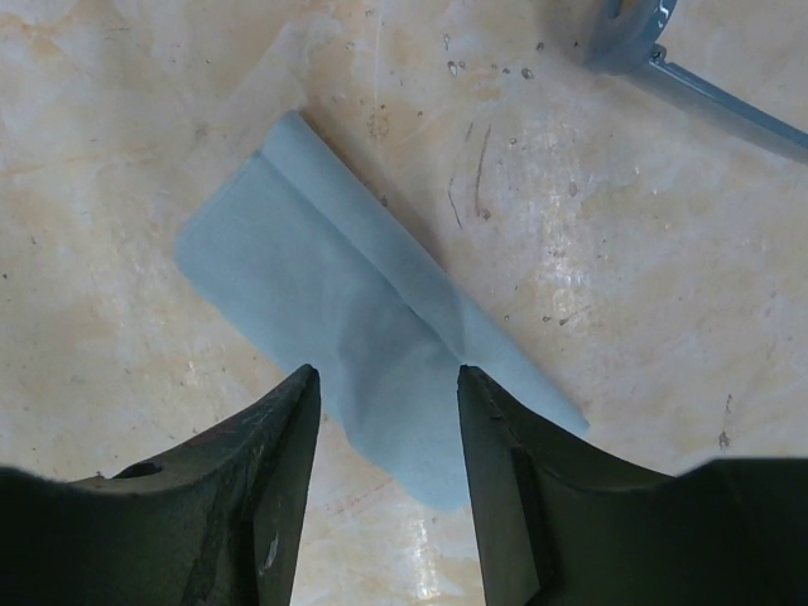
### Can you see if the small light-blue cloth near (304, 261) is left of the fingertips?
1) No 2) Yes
2

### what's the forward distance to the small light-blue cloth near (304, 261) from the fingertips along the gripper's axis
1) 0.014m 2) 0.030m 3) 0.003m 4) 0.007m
2

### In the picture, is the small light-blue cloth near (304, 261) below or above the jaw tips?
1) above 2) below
1

